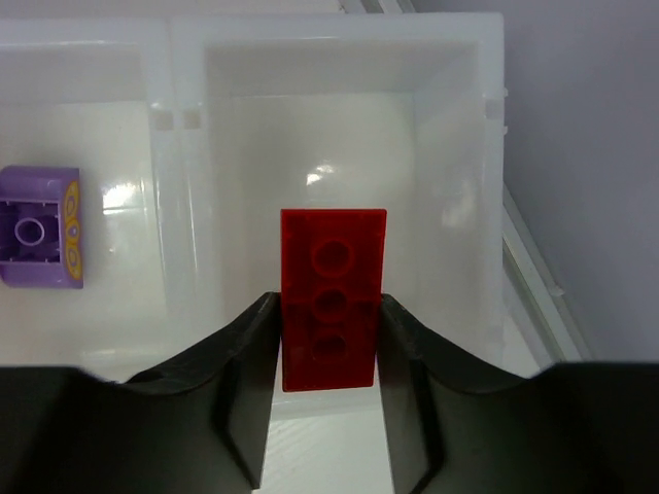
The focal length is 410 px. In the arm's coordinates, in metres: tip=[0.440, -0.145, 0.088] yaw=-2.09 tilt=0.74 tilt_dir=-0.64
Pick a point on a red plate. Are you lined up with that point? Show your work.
Red plate: at (332, 256)
Spot straight below the gripper: (325, 302)
Error right in the image: about 0.000 m
Error up in the image: about 0.021 m
Image right, in the arm's axes = (cos(yaw), sin(yaw)) = (cos(-2.09), sin(-2.09)) = (-0.496, -0.868)
Image up, in the arm's axes = (-sin(yaw), cos(yaw)) = (0.868, -0.496)
Move = error right * image right + error up * image up = 0.000 * (-0.496, -0.868) + 0.021 * (0.868, -0.496) = (0.018, -0.010) m
Target = tip + move = (0.440, -0.145) + (0.018, -0.010) = (0.458, -0.155) m
Length of the move = sqrt(0.018^2 + (-0.010)^2) = 0.021 m
Lined up (within 0.02 m)? 0.021 >= 0.02, so no
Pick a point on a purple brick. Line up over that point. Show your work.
Purple brick: at (38, 226)
Spot straight below the gripper: (325, 302)
Error right in the image: about -0.134 m
Error up in the image: about 0.026 m
Image right, in the arm's axes = (cos(yaw), sin(yaw)) = (cos(-2.09), sin(-2.09)) = (-0.496, -0.868)
Image up, in the arm's axes = (-sin(yaw), cos(yaw)) = (0.868, -0.496)
Move = error right * image right + error up * image up = -0.134 * (-0.496, -0.868) + 0.026 * (0.868, -0.496) = (0.089, 0.103) m
Target = tip + move = (0.440, -0.145) + (0.089, 0.103) = (0.529, -0.042) m
Length of the move = sqrt(0.089^2 + 0.103^2) = 0.136 m
Lined up before moving (within 0.02 m)? 0.136 >= 0.02, so no
